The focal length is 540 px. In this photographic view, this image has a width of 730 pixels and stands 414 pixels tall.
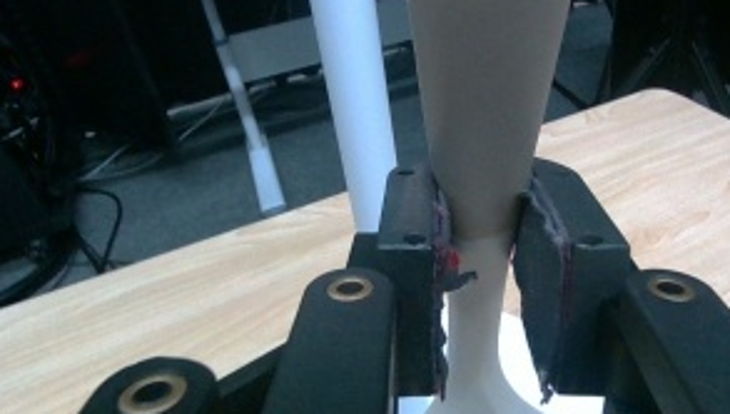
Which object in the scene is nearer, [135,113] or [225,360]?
[225,360]

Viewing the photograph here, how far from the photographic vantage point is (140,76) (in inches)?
60.33

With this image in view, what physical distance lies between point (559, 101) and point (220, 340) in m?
1.612

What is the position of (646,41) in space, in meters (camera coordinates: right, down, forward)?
(0.775, -0.456, 1.387)

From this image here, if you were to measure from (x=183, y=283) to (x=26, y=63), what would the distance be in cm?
150.6

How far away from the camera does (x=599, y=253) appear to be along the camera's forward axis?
0.072 metres

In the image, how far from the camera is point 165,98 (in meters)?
1.927

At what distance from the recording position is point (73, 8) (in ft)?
4.866

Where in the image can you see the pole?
(340, 48)

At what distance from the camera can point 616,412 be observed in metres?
0.074

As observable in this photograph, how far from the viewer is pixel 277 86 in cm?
205.5

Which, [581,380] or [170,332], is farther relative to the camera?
[170,332]

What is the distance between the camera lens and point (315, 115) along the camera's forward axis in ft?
6.041

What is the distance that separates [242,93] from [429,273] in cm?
155.7

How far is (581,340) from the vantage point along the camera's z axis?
7.8cm

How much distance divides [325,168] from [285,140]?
227 mm

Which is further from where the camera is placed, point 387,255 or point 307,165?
point 307,165

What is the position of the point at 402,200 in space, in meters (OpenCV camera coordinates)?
(0.006, -0.001, 0.089)
